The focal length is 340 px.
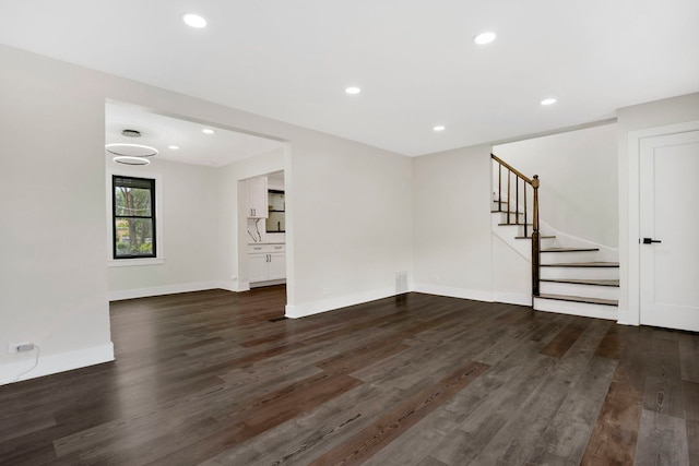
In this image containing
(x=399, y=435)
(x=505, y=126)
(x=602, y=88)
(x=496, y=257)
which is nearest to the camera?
(x=399, y=435)

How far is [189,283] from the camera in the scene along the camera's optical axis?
6887mm

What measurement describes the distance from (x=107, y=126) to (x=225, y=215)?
2991mm

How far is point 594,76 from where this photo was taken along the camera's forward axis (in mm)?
3141

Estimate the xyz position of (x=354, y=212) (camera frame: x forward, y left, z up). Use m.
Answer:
(5.37, -0.08, 0.33)

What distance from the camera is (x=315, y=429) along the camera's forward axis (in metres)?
1.90

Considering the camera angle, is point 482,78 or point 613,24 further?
point 482,78

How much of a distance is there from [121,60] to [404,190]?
4625mm

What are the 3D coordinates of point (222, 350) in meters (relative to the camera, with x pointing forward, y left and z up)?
(3.27, 1.24, -1.15)

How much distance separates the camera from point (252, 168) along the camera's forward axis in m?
6.43

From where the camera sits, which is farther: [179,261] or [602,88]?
[179,261]

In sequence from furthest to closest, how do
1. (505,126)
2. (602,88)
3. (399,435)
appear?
1. (505,126)
2. (602,88)
3. (399,435)

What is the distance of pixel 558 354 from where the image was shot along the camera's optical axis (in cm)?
307

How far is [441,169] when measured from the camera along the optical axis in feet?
19.7

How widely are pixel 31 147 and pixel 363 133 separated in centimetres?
363

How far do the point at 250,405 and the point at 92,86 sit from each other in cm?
299

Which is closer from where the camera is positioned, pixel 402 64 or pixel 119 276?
pixel 402 64

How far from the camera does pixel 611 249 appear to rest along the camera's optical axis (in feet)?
18.0

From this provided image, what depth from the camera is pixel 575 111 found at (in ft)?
13.3

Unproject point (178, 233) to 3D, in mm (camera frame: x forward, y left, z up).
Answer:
(6738, 3426, 0)

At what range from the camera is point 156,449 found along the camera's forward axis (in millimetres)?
1743

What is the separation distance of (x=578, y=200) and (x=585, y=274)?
1.66 meters

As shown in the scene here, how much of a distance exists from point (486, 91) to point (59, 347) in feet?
14.9
